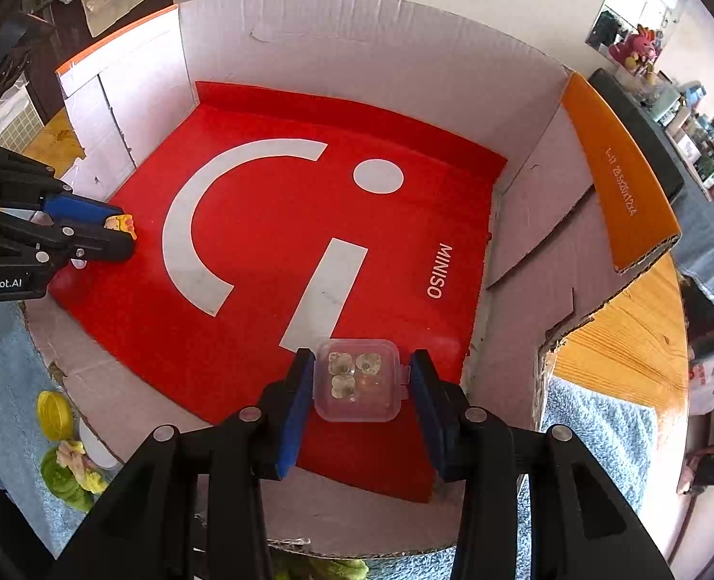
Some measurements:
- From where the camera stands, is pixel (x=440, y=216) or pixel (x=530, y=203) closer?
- Pixel (x=530, y=203)
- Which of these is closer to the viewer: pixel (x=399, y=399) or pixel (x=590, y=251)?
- Pixel (x=590, y=251)
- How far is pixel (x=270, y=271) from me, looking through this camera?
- 0.144 metres
